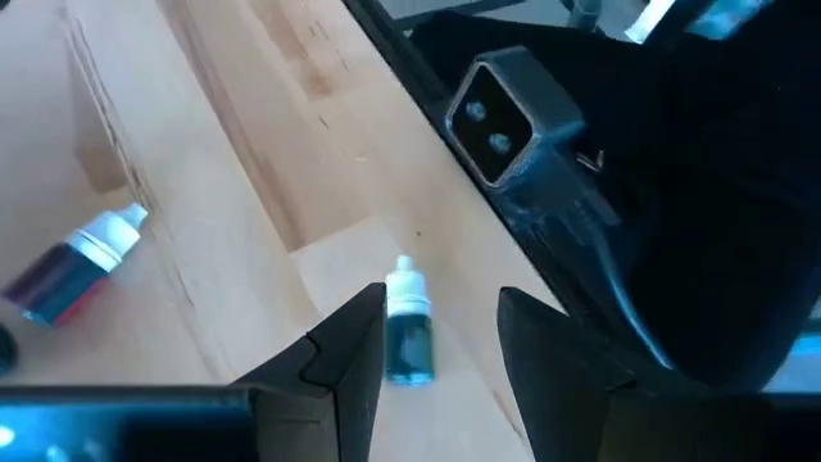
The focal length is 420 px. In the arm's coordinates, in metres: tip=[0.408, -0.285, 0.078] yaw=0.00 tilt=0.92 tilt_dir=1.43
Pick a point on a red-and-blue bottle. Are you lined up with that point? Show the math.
Red-and-blue bottle: at (77, 262)
Going straight down, the gripper lands at: (415, 358)
Offset right in the picture ≈ -0.122 m
Offset up in the picture ≈ 0.026 m
Picture right, in the arm's axes = (cos(yaw), sin(yaw)) = (cos(0.00), sin(0.00)) = (1.000, 0.000)
Picture up, in the arm's axes = (-sin(yaw), cos(yaw)) = (0.000, 1.000)
Move = offset right · picture right + offset up · picture up = -0.122 · (1.000, 0.000) + 0.026 · (0.000, 1.000) = (-0.122, 0.026) m
Goal = tip + move = (0.408, -0.285) + (-0.122, 0.026) = (0.286, -0.259) m
Distance to move = √((-0.122)² + 0.026²) = 0.125 m
Lined up (within 0.02 m)? 0.125 ≥ 0.02, so no
